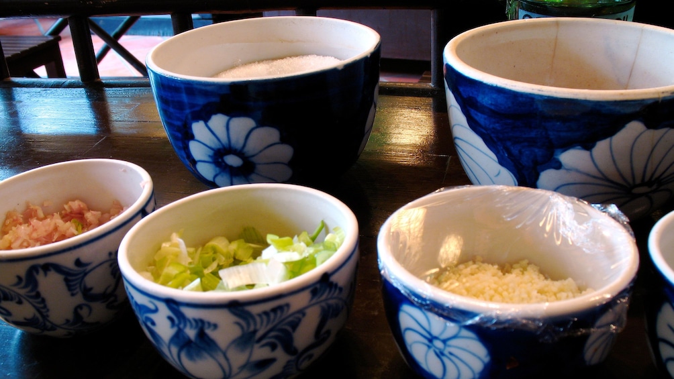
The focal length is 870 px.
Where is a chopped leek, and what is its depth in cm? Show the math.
Location: (239, 259)
Edge pixels: (141, 273), (343, 241)
Size in the image = √((343 - 141)² + (273 - 241)²) = 205 px
True size ≈ 10.0 cm
Distance from the camera = focal length × true size / size in the image = 870 × 10.0 / 205 = 42.4 cm
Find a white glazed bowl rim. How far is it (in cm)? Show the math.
Location: (496, 307)
Edge pixels: (380, 264), (628, 287)
Size in the image = √((628 - 380)² + (287 - 264)²) = 249 px
True size ≈ 10.3 cm
Distance from the camera = focal length × true size / size in the image = 870 × 10.3 / 249 = 36.0 cm
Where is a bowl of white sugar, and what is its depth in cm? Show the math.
Location: (268, 99)
Edge pixels: (156, 103), (376, 92)
Size in the image = √((376 - 156)² + (103 - 92)²) = 220 px
True size ≈ 13.1 cm
Distance from the camera = focal length × true size / size in the image = 870 × 13.1 / 220 = 51.8 cm
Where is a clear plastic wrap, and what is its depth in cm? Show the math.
Location: (513, 240)
Edge pixels: (379, 236), (636, 270)
Size in the image = √((636 - 379)² + (270 - 236)²) = 259 px
True size ≈ 12.6 cm
Distance from the camera = focal length × true size / size in the image = 870 × 12.6 / 259 = 42.3 cm
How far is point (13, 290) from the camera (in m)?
0.419
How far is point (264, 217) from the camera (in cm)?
46.5
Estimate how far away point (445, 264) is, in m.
0.448
